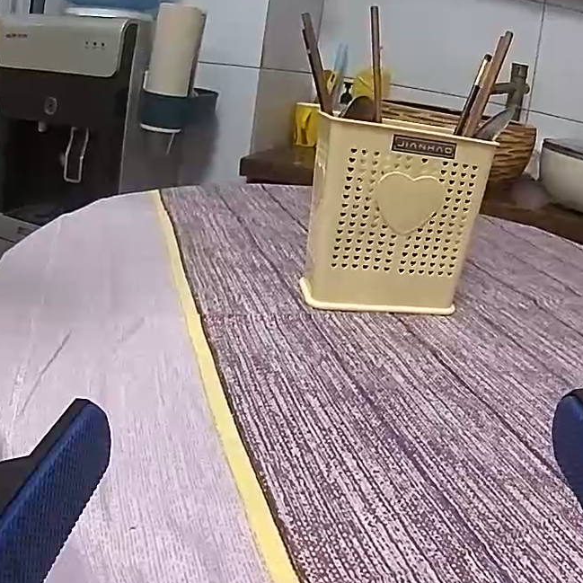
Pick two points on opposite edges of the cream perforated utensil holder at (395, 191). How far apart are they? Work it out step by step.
Actual span ≈ 13.5 cm
Edges: (311, 209), (472, 228)
Apparent span = √((472 − 311)² + (228 − 209)²) = 162 px
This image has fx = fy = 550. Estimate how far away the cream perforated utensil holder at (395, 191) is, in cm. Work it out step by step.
Distance from the camera = focal length × actual span / apparent span = 550 × 13.5 / 162 = 45.8 cm
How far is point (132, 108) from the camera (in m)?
0.937
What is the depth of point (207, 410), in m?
0.292
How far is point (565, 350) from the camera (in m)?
0.431
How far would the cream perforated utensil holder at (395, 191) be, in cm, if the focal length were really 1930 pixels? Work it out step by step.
Distance from the camera = focal length × actual span / apparent span = 1930 × 13.5 / 162 = 160.8 cm
